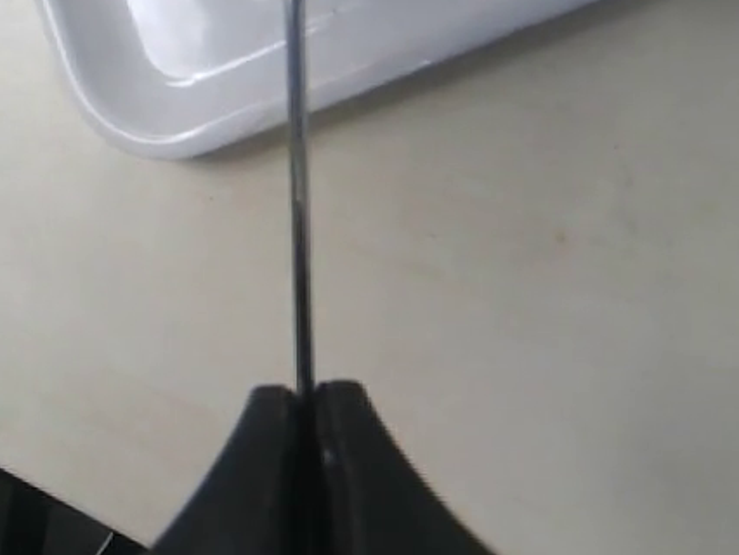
[request] Check if the spot at column 162, row 96 is closer to camera than the spot at column 675, row 205.
[reply] No.
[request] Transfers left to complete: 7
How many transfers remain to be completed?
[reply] 7 transfers
[request] What distance separates the metal skewer located at column 295, row 99 from the camera?
[reply] About 18.9 cm.
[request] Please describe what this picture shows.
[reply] A dark gripper holds a thin, shiny metal rod above a pale surface, with part of a glossy white tray visible at the top.
[request] What is the distance between the camera and the tray located at column 268, row 32?
[reply] About 19.7 cm.
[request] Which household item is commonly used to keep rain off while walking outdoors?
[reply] An umbrella
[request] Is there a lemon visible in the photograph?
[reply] No, there is no lemon in view.
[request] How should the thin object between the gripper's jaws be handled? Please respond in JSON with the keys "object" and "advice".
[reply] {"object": "thin metal rod", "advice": "Keep a firm, steady grip and move it slowly so that it does not slip or strike anything nearby."}
[request] How far from the camera would you say the spot at column 309, row 134 is?
[reply] About 19.9 cm.
